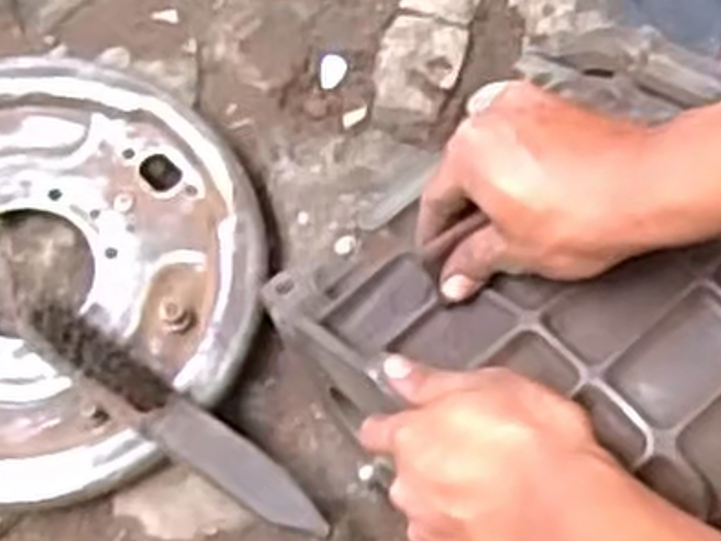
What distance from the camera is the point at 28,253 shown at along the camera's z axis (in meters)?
0.851

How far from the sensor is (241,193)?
83.3cm

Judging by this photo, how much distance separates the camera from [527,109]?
1.872ft

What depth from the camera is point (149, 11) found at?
95.1cm

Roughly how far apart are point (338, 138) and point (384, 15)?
0.356ft

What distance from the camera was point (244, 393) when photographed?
2.668 ft

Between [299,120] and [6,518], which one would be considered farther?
[299,120]

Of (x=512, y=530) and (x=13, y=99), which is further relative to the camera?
(x=13, y=99)

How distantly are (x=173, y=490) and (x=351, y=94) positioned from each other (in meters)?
0.308

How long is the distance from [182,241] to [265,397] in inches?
4.44

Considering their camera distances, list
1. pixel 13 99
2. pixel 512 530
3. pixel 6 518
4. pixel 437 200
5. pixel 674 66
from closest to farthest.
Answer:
1. pixel 512 530
2. pixel 437 200
3. pixel 674 66
4. pixel 6 518
5. pixel 13 99

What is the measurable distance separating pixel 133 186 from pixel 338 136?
5.80 inches

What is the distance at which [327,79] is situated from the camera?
91.3cm

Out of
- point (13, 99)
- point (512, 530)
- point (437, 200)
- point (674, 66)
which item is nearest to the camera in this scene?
point (512, 530)

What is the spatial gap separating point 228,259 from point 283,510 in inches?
6.94

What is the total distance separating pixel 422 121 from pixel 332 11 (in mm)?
115

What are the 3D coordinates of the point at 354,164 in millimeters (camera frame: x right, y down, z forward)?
(-4, -71, 882)

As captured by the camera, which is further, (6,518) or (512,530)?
(6,518)

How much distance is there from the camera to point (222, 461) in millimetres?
732

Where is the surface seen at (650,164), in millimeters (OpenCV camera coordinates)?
(115, -42, 522)

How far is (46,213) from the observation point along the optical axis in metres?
0.853

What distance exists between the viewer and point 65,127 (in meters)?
0.860

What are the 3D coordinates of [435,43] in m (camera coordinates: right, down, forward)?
(0.052, -0.158, 0.925)
